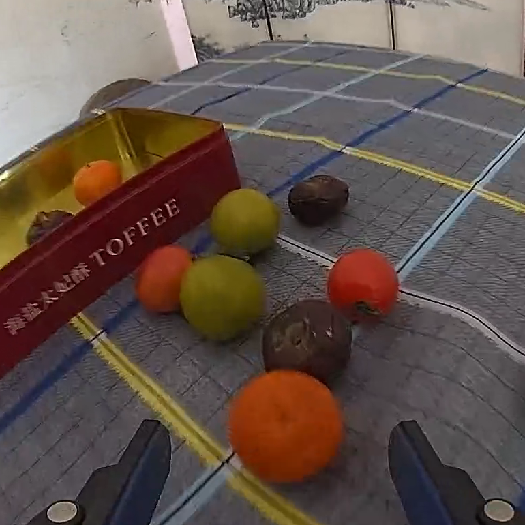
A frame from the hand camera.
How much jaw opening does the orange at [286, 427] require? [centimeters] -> 3.7 cm or so.
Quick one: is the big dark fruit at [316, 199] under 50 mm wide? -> Yes.
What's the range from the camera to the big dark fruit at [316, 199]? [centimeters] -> The big dark fruit at [316, 199] sits about 22.2 cm away.
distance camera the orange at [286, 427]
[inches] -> 4.9 in.
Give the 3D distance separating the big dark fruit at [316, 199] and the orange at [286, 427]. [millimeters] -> Roughly 140 mm.
